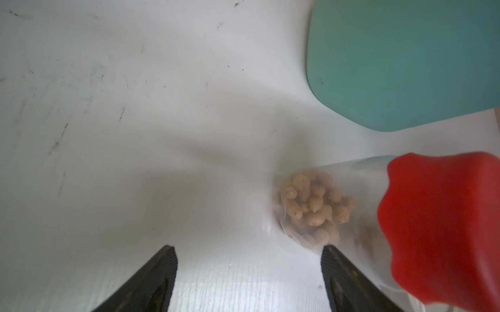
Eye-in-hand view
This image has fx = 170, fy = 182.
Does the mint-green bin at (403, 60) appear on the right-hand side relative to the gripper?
Yes
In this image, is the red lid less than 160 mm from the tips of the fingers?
Yes
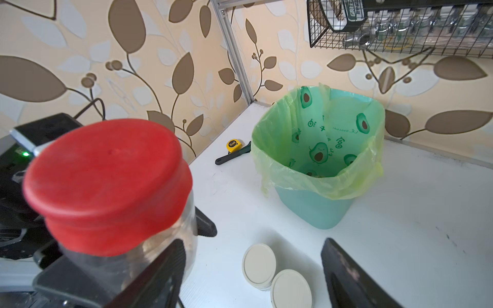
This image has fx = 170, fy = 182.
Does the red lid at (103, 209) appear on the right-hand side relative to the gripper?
No
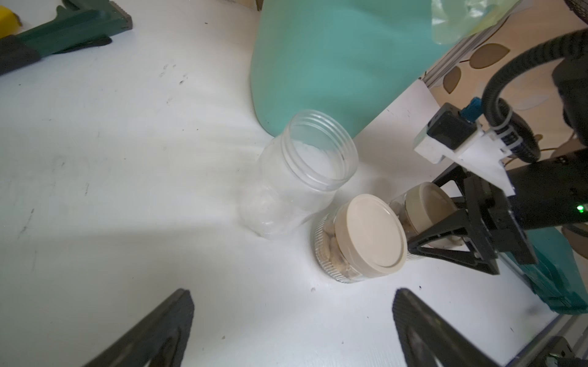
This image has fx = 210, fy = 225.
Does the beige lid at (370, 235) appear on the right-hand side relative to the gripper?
Yes
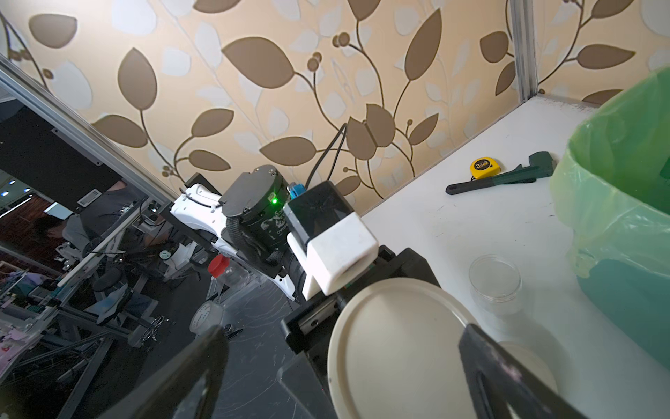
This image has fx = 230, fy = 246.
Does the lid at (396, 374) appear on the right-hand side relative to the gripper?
Yes
